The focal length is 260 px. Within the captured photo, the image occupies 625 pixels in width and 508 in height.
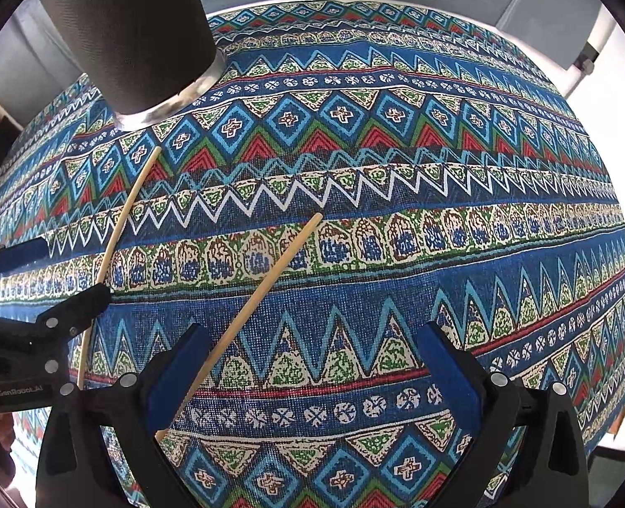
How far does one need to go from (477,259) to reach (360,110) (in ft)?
0.390

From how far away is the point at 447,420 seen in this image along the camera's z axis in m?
0.099

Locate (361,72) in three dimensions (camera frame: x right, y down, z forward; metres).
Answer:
(0.039, -0.143, 0.163)

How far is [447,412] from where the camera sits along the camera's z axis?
0.328 ft

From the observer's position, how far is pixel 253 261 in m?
0.123

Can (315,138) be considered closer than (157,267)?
No

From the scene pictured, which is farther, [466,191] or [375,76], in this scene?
[375,76]

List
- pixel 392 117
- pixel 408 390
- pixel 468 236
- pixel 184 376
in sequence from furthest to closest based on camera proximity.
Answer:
pixel 392 117 → pixel 468 236 → pixel 408 390 → pixel 184 376

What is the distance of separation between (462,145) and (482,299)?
0.104m

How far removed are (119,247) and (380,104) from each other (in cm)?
19.6

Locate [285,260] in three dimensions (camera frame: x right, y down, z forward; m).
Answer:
(-0.013, 0.003, 0.123)

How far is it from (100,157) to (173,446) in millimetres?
218

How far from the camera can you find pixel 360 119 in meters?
0.147

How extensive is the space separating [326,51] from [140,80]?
153 mm

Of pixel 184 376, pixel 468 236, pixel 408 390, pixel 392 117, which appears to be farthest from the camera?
pixel 392 117

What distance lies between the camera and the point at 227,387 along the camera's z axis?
0.107 m

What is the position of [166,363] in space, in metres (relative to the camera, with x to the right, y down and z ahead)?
(-0.051, 0.038, 0.072)

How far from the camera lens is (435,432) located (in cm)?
9.7

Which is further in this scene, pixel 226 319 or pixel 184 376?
pixel 226 319

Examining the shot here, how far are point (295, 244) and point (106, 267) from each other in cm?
12.0

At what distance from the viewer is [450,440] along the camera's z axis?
9.5 cm

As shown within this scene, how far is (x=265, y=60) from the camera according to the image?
167 mm

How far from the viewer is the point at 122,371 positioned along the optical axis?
106 mm
